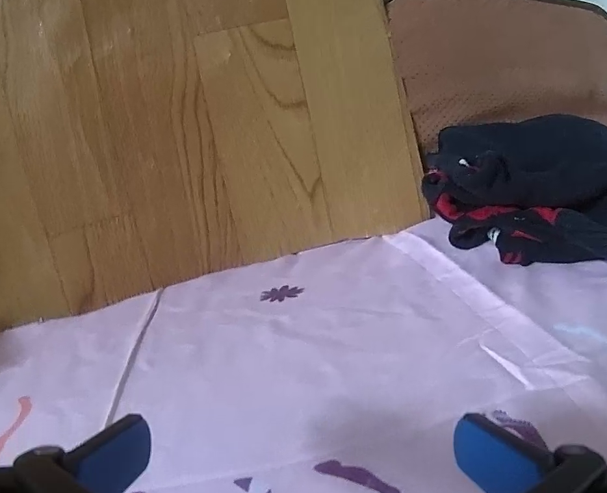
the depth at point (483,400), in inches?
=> Seen from the camera, point (483,400) lies at a depth of 7.7 in.
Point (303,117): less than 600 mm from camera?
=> yes
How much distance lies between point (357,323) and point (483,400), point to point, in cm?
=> The straight-line distance between point (357,323) and point (483,400) is 10.5 cm.
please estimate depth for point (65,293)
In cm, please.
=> The camera is separated from point (65,293) by 41.9 cm.
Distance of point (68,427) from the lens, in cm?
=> Relative to the camera, point (68,427) sits at a depth of 22.9 cm.
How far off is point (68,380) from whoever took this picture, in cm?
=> Looking through the camera, point (68,380) is about 28.3 cm away.
